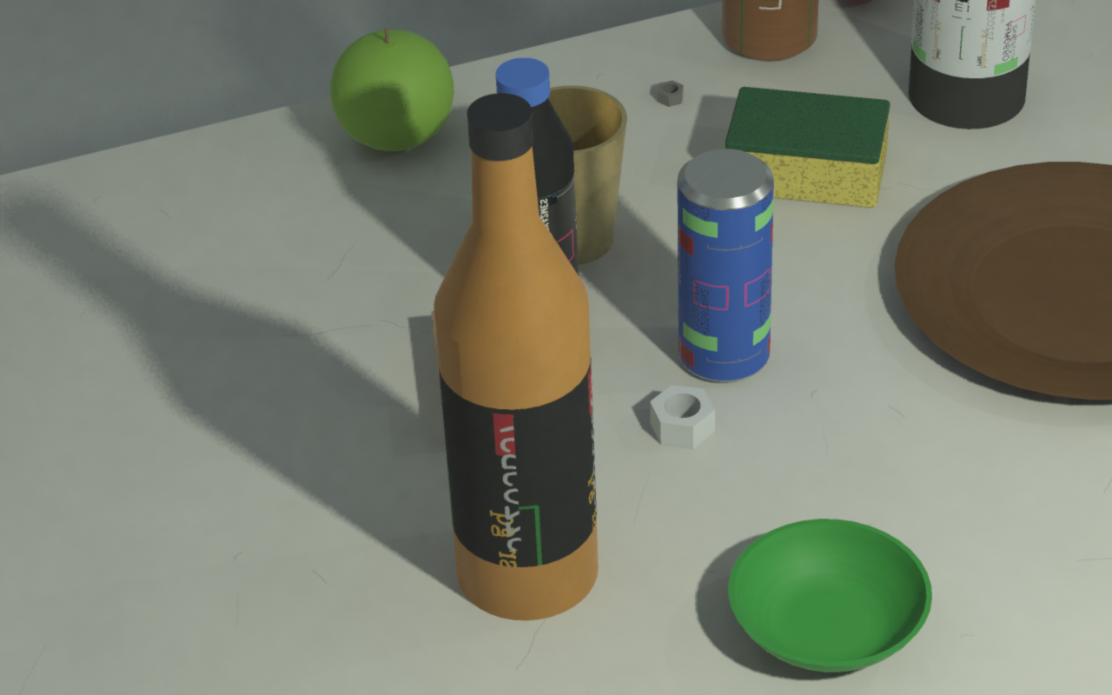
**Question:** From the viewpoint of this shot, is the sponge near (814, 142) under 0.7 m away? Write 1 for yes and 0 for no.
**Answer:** 0

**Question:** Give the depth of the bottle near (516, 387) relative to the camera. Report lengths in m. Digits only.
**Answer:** 1.28

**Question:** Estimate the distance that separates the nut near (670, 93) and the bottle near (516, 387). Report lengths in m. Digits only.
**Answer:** 0.49

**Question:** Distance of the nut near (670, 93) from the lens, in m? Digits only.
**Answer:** 1.72

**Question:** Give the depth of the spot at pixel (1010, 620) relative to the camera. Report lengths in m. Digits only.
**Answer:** 1.37

